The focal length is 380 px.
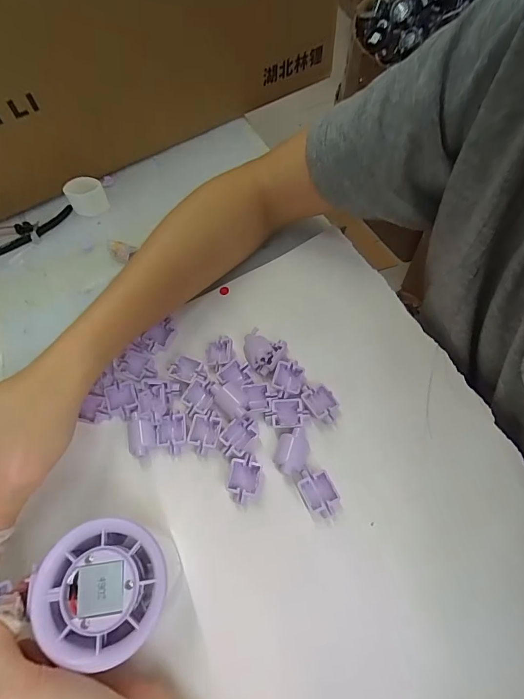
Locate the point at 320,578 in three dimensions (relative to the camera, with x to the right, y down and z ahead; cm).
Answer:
(3.4, 13.4, 22.4)

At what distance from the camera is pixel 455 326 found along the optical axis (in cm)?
24.9

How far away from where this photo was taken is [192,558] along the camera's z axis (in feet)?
0.741

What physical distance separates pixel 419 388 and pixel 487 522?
0.086 metres

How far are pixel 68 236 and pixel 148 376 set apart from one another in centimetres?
17.7

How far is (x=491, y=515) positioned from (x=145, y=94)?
60.9 cm

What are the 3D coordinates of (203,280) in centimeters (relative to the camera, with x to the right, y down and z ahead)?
(-4.5, -5.2, 29.1)

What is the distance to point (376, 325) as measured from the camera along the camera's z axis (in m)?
0.281

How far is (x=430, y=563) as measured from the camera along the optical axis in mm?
223

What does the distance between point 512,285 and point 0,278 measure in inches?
15.23

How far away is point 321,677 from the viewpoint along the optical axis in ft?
0.659

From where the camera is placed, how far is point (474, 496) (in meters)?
0.230

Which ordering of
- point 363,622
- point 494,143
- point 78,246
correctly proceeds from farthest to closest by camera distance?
point 78,246 > point 363,622 > point 494,143

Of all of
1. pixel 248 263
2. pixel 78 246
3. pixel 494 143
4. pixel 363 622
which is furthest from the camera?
pixel 78 246

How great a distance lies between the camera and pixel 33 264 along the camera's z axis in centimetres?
34.1

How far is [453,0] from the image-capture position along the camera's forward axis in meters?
0.885

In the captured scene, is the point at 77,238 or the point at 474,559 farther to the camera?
the point at 77,238

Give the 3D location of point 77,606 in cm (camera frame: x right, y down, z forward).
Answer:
(-8.3, 11.5, 17.2)

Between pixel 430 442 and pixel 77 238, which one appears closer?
pixel 430 442

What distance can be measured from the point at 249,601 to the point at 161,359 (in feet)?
0.549

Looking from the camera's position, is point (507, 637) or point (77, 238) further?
point (77, 238)

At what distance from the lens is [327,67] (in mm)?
429

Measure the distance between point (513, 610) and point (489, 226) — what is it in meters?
0.206
